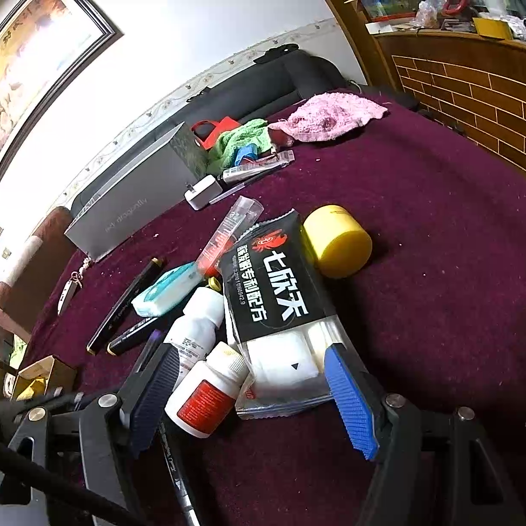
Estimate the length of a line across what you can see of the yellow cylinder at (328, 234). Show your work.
Actual span ≈ 4.9 cm
Endpoints: (310, 213), (359, 270)
Span in pixels = √((359 - 310)² + (270 - 213)²) = 75 px
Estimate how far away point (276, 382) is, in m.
0.12
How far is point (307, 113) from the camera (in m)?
0.30
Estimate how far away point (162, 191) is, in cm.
38.9
